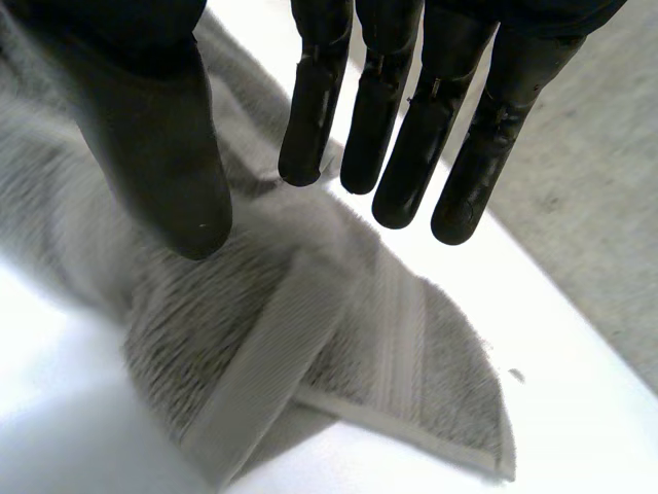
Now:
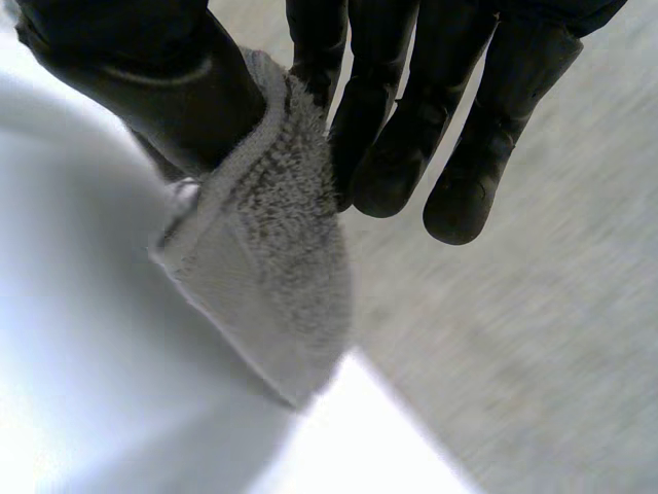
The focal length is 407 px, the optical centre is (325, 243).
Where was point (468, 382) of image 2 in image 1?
out of view
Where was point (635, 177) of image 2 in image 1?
out of view
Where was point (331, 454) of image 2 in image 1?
[508, 327]
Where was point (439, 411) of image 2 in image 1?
[616, 308]
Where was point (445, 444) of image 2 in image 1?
[619, 344]
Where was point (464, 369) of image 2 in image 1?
[656, 264]
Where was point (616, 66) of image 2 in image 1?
out of view
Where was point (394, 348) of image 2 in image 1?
[564, 239]
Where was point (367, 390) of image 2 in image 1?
[532, 279]
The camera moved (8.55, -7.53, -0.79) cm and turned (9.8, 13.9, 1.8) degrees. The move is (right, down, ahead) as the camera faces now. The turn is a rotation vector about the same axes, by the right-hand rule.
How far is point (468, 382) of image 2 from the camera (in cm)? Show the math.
In image 1: out of view, so can't triangulate
Depth ≈ 58.5 cm
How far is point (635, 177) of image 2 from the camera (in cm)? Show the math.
In image 1: out of view, so can't triangulate
Depth ≈ 50.4 cm
